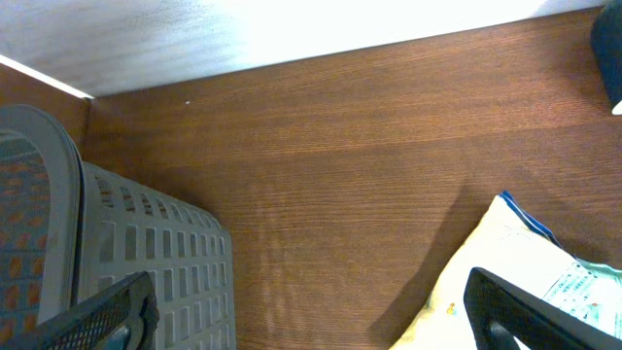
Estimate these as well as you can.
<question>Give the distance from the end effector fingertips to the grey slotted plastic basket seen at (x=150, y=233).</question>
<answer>Approx. 23.9 centimeters.</answer>
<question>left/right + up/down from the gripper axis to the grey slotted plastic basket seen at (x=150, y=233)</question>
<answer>Left 14.6 centimeters, then down 10.0 centimeters.</answer>
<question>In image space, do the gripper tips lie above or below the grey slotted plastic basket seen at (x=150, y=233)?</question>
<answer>Below.</answer>
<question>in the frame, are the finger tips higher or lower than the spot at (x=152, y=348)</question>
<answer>Higher.</answer>
